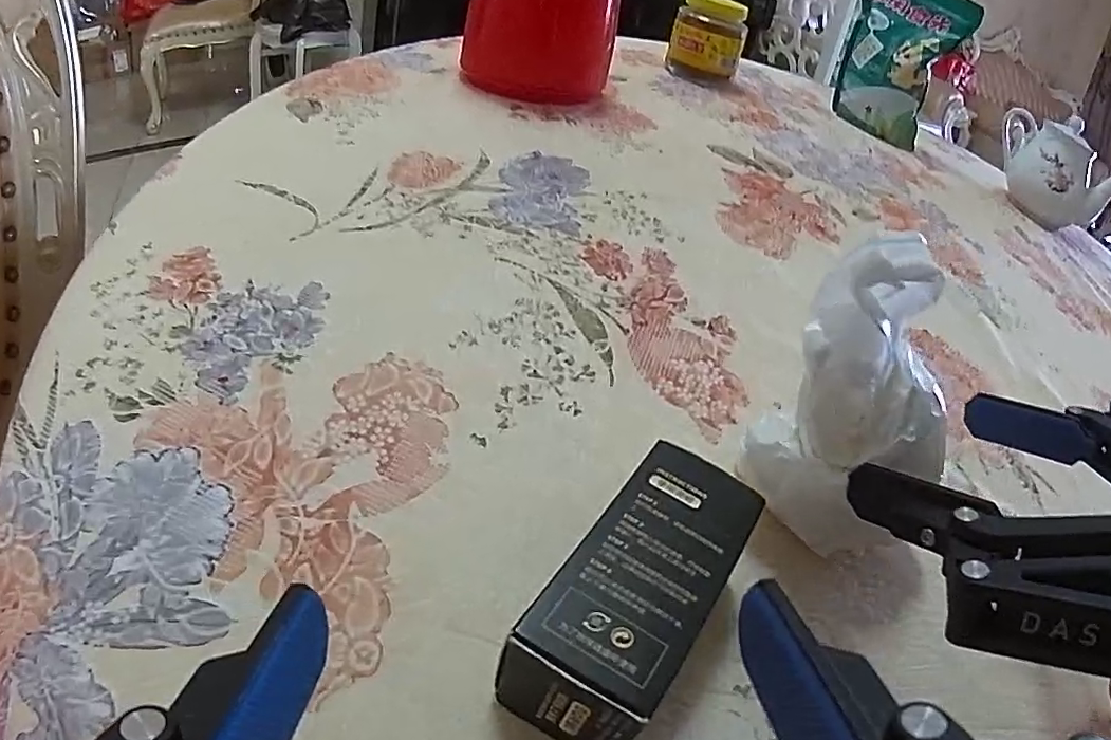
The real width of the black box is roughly 4 centimeters.
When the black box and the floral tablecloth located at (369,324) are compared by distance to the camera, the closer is the black box.
